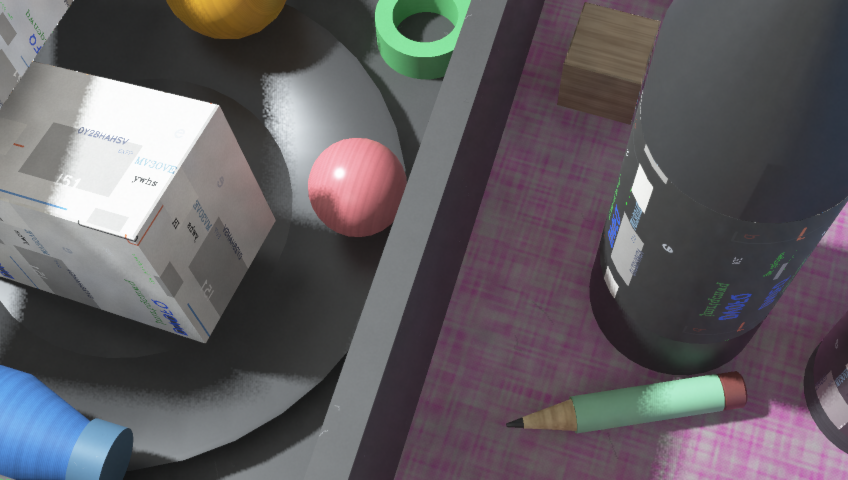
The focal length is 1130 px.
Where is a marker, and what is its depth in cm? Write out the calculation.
Pixel: (641, 404)
Endpoints: (506, 425), (745, 388)
Span in pixels = sqrt((745 - 506)^2 + (425 - 388)^2) = 242 px
Actual span ≈ 10.0 cm
Distance = focal length * actual span / span in pixels = 1130 * 10.0 / 242 = 46.7 cm
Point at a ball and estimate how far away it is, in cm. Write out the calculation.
Pixel: (356, 187)
Endpoints: (340, 233), (371, 140)
Span in pixels = sqrt((371 - 340)^2 + (233 - 140)^2) = 98 px
Actual span ≈ 4.1 cm
Distance = focal length * actual span / span in pixels = 1130 * 4.1 / 98 = 47.3 cm
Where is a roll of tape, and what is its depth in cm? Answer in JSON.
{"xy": [415, 52], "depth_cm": 53.5}
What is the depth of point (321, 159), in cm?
47.7
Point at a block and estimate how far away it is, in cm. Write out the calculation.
Pixel: (607, 62)
Endpoints: (592, 114), (620, 11)
Span in pixels = sqrt((620 - 592)^2 + (114 - 11)^2) = 107 px
Actual span ≈ 5.0 cm
Distance = focal length * actual span / span in pixels = 1130 * 5.0 / 107 = 52.8 cm
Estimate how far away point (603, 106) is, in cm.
53.4
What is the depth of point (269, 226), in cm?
48.6
